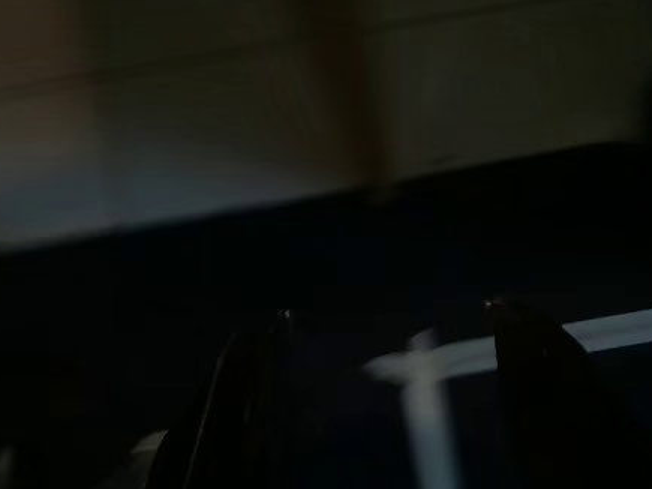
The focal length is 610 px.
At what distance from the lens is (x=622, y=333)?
0.586 metres

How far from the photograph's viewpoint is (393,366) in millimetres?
580

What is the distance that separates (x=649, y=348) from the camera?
585 mm

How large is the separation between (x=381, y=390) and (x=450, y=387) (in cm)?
6.5

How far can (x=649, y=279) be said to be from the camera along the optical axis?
0.593 meters

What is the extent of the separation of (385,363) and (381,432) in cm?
6.3

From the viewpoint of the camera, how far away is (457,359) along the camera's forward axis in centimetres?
58.1

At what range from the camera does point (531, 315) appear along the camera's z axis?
0.101m

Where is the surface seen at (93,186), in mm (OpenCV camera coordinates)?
(-234, -58, 612)

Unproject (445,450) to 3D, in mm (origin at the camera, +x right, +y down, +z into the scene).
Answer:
(112, 192, 572)

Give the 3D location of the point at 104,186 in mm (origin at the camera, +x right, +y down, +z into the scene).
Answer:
(-224, -58, 612)

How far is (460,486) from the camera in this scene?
1.865 feet

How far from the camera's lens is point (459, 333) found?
58.4 cm

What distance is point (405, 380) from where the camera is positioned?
57.9 cm

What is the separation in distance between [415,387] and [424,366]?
2.1 cm
